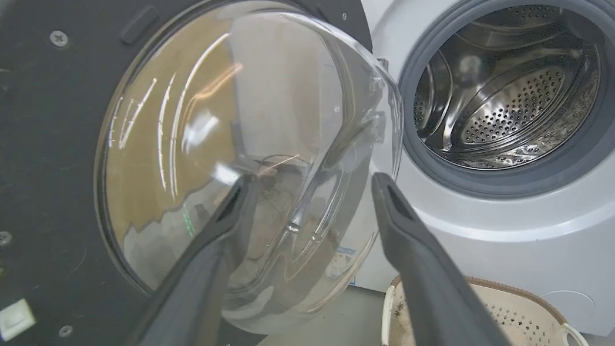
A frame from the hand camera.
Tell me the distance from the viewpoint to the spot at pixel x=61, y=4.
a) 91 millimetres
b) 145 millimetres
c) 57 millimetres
b) 145 millimetres
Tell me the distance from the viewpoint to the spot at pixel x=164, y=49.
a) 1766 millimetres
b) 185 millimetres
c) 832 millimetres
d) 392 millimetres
b) 185 millimetres
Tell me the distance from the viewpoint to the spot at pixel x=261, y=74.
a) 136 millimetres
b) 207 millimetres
b) 207 millimetres
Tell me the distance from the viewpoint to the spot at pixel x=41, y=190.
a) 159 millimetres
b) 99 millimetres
a) 159 millimetres
